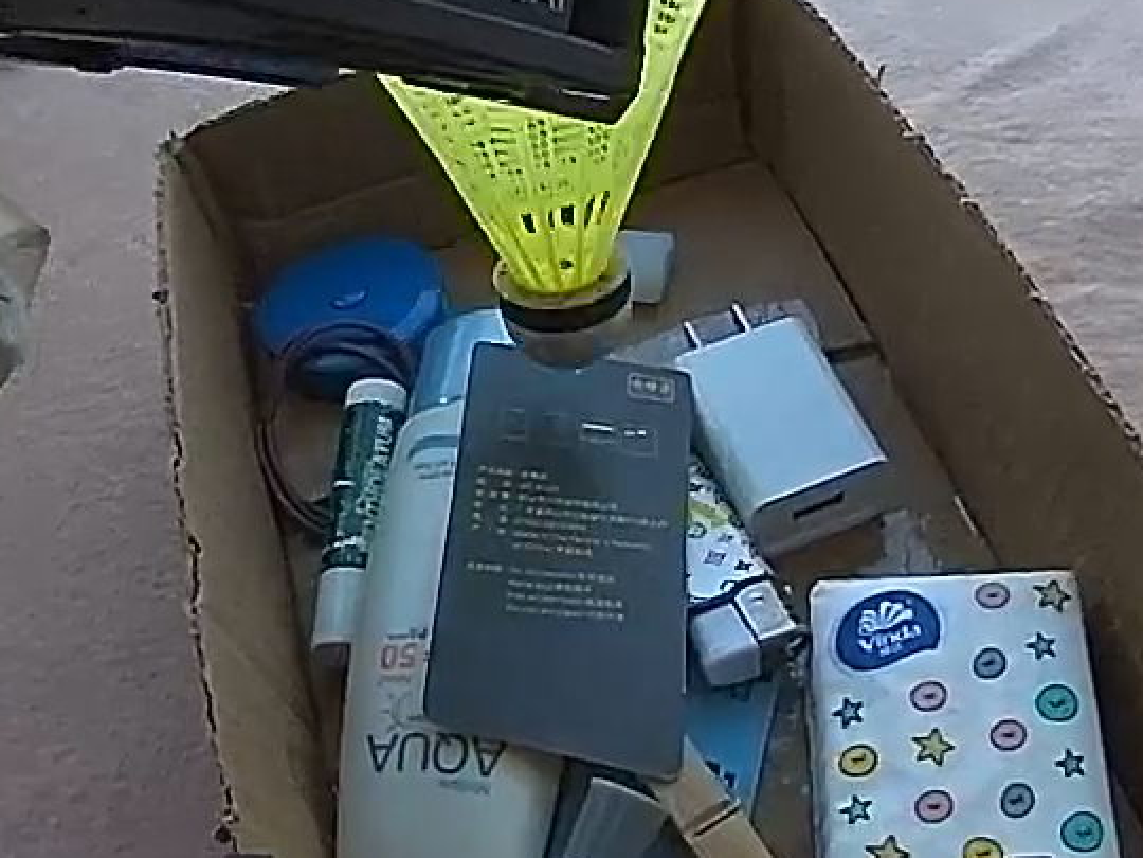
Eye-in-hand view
Input: Is the charger more or less of a hazard to an arm working on the right side of the view than to one on the left?
Output: more
Input: From the camera's view, a person staring at the white bottle at [413, 791] hears 'look at the tissue pack'. Which way do they turn, right or left?
Output: right
Input: Horizontally in the camera view, the space between the white bottle at [413, 791] and the charger lies on which side of the white bottle at [413, 791], left or right?
Output: right
Input: Would the horizontal pixel coordinate of the centre be larger than that of the tissue pack?
Output: no
